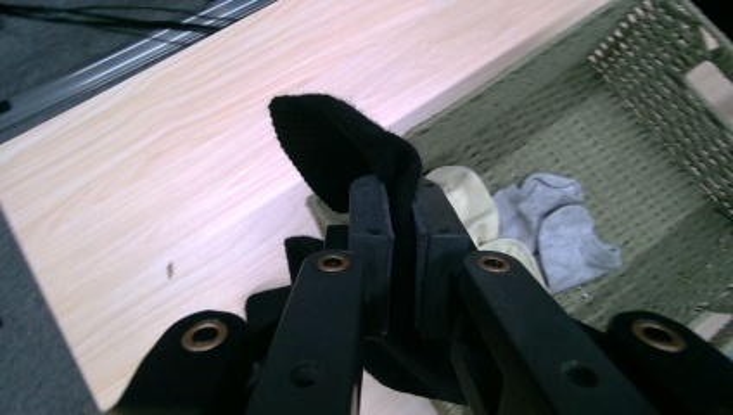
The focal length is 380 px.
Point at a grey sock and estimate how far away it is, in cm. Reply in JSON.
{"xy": [578, 258], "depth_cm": 36.2}
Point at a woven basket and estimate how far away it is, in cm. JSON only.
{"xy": [592, 116], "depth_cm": 43.0}
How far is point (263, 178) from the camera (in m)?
0.40
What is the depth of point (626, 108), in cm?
43.2
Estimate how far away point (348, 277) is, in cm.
7.3
